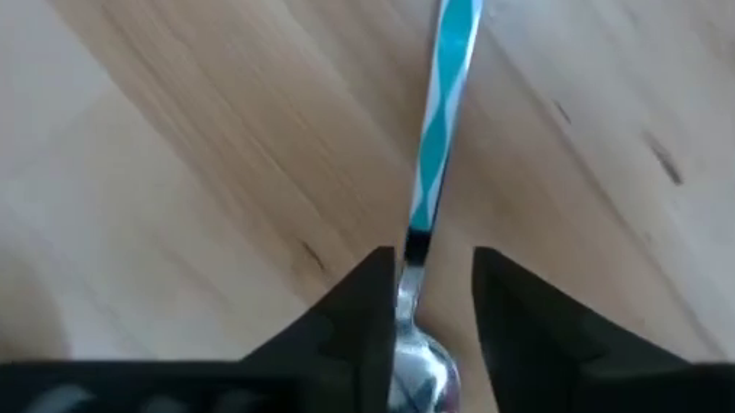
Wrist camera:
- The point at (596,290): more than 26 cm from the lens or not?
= no
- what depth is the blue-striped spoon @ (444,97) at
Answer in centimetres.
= 10.8
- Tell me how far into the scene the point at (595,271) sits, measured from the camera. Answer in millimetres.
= 119
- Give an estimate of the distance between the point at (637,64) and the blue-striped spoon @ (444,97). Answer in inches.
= 1.8
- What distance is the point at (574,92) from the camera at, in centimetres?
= 10.9
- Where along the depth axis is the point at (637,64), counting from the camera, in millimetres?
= 106
